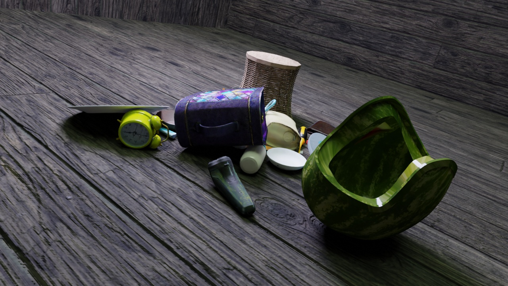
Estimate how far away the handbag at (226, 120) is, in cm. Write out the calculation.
Opposite edges: (174, 120), (265, 115)
Real span parallel to the image plane: about 22.4 cm
Apparent span = sqrt((265 - 174)^2 + (120 - 115)^2) = 91 px
Focal length: about 360 px
Distance from the camera = focal length * real span / apparent span = 360 * 22.4 / 91 = 88.6 cm
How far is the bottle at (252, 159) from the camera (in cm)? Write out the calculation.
Opposite edges: (252, 145), (252, 174)
Real span parallel to the image plane: about 7.0 cm
Apparent span = 174 - 145 = 29 px
Distance from the camera = focal length * real span / apparent span = 360 * 7.0 / 29 = 86.9 cm
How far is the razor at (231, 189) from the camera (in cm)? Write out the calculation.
Opposite edges: (216, 159), (246, 216)
Real span parallel to the image plane: about 12.8 cm
Apparent span = sqrt((246 - 216)^2 + (216 - 159)^2) = 64 px
Distance from the camera = focal length * real span / apparent span = 360 * 12.8 / 64 = 72.0 cm
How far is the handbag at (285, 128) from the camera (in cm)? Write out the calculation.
Opposite edges: (283, 113), (283, 148)
Real span parallel to the image plane: about 9.9 cm
Apparent span = 148 - 113 = 35 px
Distance from the camera = focal length * real span / apparent span = 360 * 9.9 / 35 = 101.8 cm
